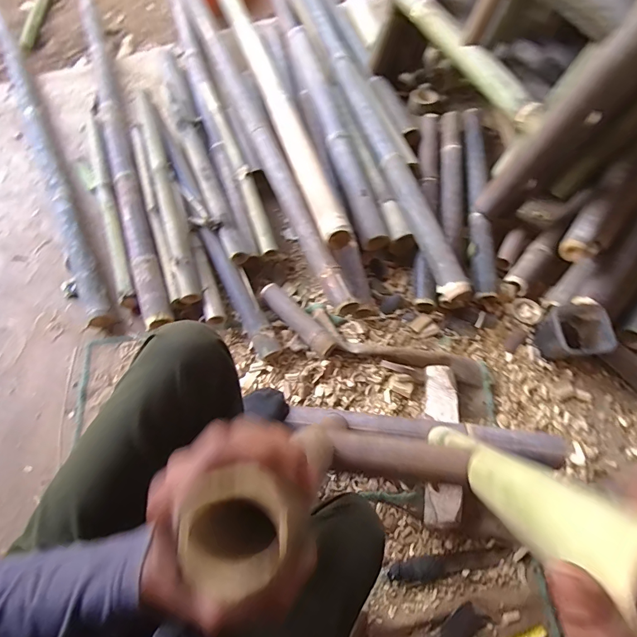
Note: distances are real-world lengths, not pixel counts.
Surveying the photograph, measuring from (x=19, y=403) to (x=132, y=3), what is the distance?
1.84 metres

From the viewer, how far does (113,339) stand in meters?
0.95

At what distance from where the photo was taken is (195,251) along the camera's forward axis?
100.7 cm

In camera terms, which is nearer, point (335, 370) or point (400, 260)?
point (335, 370)

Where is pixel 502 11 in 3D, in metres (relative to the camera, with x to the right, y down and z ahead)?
(0.423, -0.703, 0.922)

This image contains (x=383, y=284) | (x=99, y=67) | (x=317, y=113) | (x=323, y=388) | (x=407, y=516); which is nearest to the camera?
(x=407, y=516)

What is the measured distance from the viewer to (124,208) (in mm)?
1065

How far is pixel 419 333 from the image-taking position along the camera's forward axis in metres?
0.96

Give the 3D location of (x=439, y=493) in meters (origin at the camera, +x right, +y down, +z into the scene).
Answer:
(0.241, 0.350, 0.789)

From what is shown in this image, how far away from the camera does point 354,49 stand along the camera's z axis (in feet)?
4.34

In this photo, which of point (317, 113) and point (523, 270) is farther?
point (317, 113)

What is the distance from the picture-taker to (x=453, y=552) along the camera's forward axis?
0.78 metres

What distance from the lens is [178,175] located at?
1.08 metres

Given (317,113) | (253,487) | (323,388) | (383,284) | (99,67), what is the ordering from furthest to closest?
(99,67), (317,113), (383,284), (323,388), (253,487)

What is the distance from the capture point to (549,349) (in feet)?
3.04

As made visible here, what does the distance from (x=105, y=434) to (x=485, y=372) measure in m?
0.79

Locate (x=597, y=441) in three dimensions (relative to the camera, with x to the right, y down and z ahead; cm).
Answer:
(63.1, 27.8, 89.7)

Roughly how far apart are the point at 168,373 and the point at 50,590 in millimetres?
203

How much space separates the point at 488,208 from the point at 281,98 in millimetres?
638

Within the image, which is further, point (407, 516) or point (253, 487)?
point (407, 516)

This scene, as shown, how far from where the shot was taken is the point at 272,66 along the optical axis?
128.7 centimetres

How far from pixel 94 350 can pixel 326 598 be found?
754 millimetres

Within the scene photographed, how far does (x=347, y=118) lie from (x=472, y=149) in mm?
368
